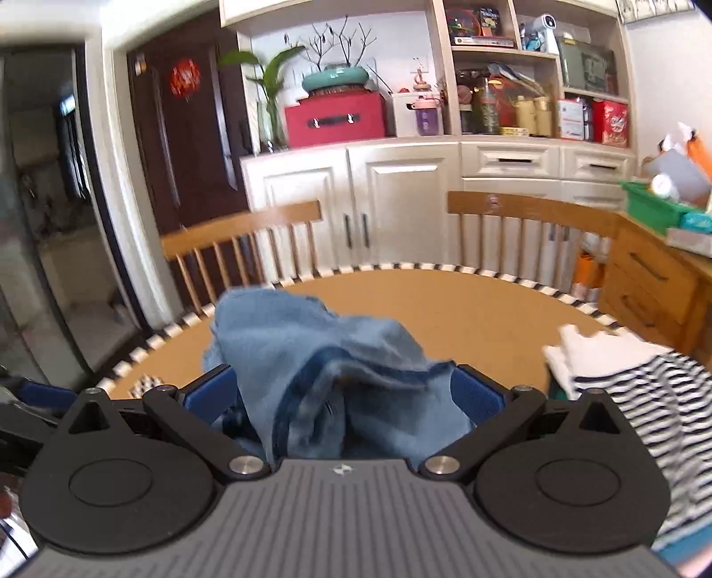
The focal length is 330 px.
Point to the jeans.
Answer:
(321, 355)

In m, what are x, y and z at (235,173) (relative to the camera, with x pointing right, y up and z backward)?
(-0.736, 0.760, -1.784)

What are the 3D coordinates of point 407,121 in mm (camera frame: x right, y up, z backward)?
(197, 731, -1205)

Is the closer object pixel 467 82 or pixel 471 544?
pixel 471 544

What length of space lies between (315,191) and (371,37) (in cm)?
82.2

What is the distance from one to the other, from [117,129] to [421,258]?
201.4 centimetres

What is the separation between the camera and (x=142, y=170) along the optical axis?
176.4cm

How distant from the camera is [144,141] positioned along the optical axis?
5.538ft

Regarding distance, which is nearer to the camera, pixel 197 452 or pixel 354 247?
pixel 197 452

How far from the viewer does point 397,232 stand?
1.358 metres

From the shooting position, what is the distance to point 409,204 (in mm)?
1300

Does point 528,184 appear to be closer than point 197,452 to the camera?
No

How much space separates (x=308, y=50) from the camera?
4.124ft

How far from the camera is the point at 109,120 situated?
4.686 feet

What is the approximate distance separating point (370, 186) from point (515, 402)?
130.4 centimetres

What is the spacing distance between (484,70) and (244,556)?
1.562m

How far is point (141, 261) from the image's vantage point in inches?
76.04

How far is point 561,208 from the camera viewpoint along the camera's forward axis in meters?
0.766
